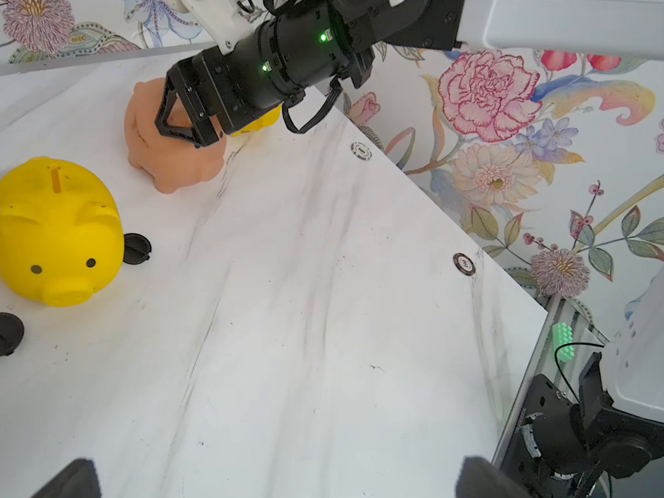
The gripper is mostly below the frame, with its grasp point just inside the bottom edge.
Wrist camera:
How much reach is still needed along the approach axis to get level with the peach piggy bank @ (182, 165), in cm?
Around 35.3 cm.
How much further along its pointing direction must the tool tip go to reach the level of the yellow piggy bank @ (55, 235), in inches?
Around 7.6 in.
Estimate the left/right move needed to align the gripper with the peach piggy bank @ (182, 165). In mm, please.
Left 107 mm.
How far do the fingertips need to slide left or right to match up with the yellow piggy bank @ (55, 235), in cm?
Left 16.4 cm.
